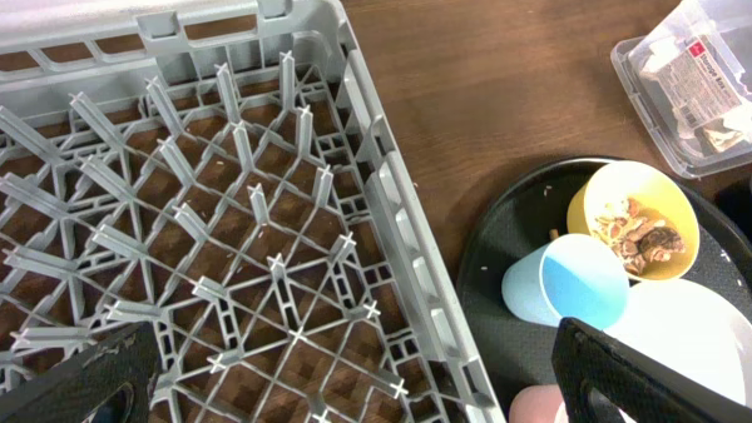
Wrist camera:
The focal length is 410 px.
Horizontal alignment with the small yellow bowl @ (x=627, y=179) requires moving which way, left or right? right
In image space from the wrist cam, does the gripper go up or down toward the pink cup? down
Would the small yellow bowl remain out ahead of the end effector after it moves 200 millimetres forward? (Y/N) Y
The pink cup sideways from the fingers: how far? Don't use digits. right by one hundred fifty millimetres
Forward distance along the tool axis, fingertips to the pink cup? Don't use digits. one hundred fifty-seven millimetres
